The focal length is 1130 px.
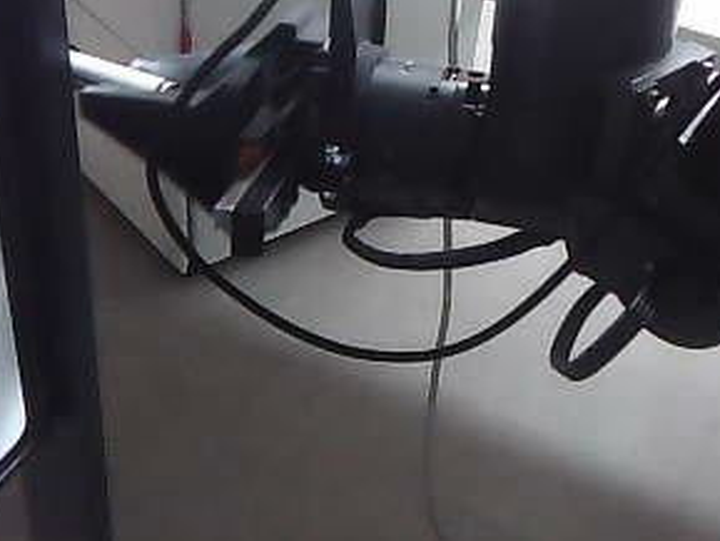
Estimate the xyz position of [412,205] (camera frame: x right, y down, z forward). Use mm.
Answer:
(19, -24, 417)

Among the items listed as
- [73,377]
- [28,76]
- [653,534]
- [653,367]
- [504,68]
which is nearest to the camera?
[504,68]

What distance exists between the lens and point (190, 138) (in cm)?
40.7

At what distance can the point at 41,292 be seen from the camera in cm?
50.3

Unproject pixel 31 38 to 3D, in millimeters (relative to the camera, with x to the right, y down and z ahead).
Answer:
(-122, -86, 425)

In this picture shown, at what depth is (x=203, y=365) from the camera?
5.040ft

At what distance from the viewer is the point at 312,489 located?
1.383m

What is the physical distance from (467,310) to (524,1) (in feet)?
4.288

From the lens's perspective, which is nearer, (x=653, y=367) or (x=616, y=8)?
(x=616, y=8)

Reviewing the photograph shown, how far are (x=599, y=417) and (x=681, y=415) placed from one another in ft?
0.380

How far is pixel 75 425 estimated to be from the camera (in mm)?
564

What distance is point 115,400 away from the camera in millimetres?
1475

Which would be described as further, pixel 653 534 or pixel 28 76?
pixel 653 534

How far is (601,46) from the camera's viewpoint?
0.356 m

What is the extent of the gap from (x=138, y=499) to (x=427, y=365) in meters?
0.441

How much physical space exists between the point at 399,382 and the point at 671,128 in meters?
1.192

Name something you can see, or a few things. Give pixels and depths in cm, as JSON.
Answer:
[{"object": "grey carpet floor", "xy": [609, 529], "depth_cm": 137.1}]

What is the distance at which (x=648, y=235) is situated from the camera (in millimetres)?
371
